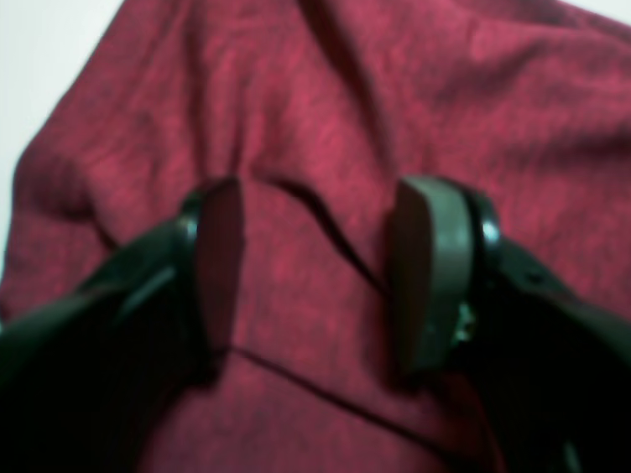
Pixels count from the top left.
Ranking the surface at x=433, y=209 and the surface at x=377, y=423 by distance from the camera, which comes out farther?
The surface at x=377, y=423.
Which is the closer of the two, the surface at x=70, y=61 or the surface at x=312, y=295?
The surface at x=312, y=295.
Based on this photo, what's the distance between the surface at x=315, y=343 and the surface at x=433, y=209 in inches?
About 2.0 in.
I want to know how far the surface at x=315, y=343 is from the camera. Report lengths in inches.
About 4.7 in.
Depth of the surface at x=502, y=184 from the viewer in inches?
About 5.3 in.
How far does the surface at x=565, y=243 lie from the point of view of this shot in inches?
About 5.1 in.
